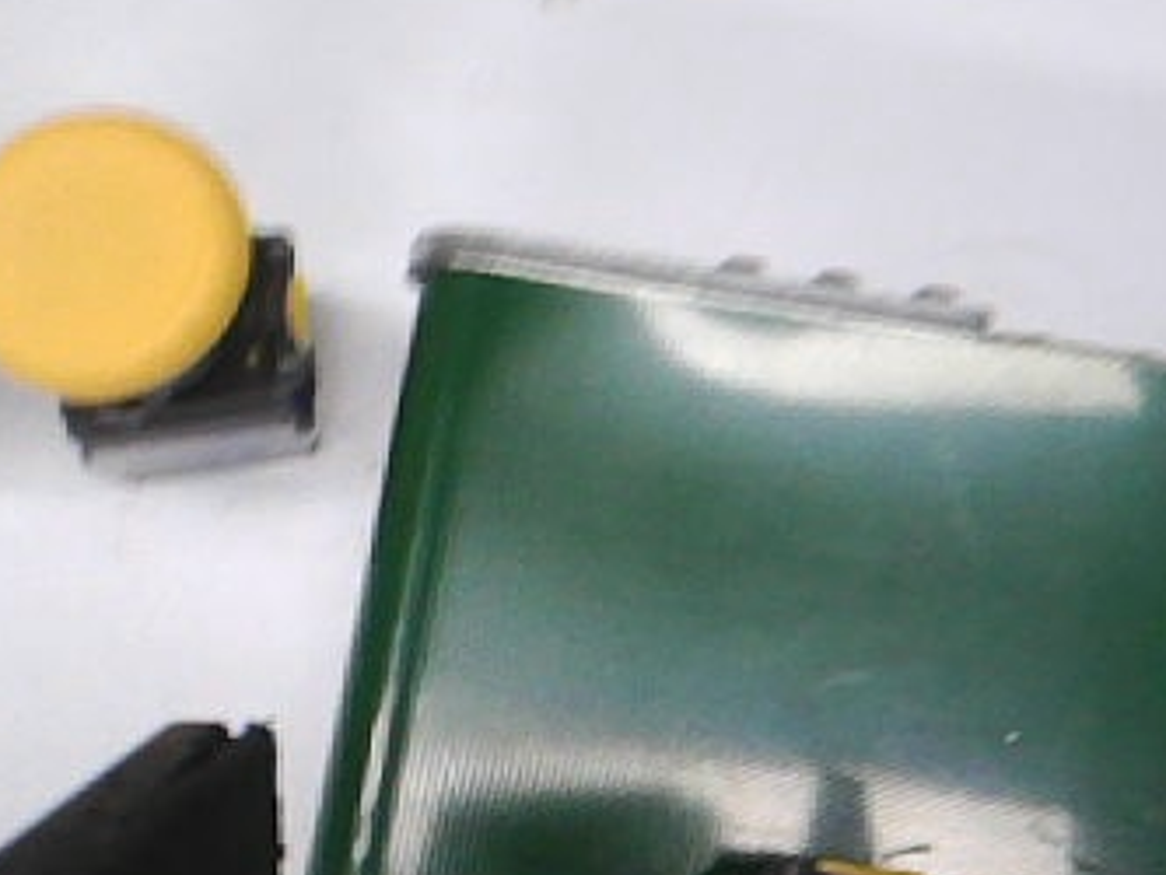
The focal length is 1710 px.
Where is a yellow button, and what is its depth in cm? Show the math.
Pixel: (99, 253)
Edge pixels: (35, 384), (163, 127)
Apparent size = sqrt((163 - 35)^2 + (384 - 127)^2) = 287 px
Actual size ≈ 3.8 cm
Distance = focal length * actual size / apparent size = 1710 * 3.8 / 287 = 22.6 cm
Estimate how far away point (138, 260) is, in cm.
22.5
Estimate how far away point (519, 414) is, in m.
0.230
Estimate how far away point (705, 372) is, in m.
0.233
